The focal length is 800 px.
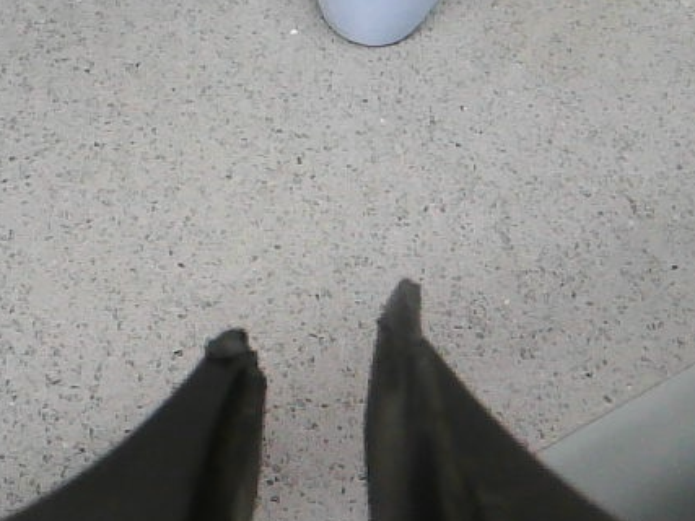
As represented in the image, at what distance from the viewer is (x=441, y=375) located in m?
0.105

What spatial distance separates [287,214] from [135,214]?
2.59 inches

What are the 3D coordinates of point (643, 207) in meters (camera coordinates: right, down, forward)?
(0.139, -0.025, 0.378)

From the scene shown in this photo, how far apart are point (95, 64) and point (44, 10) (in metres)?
0.040

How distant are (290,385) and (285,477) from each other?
35mm

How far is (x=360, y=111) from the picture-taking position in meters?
0.379

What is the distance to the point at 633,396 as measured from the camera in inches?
13.50

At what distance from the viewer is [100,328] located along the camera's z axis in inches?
12.75

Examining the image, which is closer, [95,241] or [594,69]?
[95,241]

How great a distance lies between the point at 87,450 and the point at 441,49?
24.8 centimetres

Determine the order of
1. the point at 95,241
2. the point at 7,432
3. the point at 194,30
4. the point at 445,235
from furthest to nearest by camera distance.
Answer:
the point at 194,30, the point at 445,235, the point at 95,241, the point at 7,432

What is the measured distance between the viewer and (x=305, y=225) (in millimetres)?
353

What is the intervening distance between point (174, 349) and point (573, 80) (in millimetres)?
237

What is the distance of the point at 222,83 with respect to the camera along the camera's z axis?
0.376 meters

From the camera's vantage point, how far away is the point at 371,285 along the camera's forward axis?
34.6cm

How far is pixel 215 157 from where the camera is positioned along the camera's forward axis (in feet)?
1.181

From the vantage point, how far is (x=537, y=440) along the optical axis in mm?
330

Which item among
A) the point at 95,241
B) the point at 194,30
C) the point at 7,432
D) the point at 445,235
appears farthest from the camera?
the point at 194,30

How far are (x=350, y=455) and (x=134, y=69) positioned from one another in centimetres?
20.3

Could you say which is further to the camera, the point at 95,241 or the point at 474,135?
the point at 474,135

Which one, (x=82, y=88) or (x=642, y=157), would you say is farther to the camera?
(x=642, y=157)

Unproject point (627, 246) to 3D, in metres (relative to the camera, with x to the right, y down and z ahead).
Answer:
(0.128, -0.007, 0.369)

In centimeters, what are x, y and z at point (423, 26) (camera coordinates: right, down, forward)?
(3.9, -12.0, 40.4)
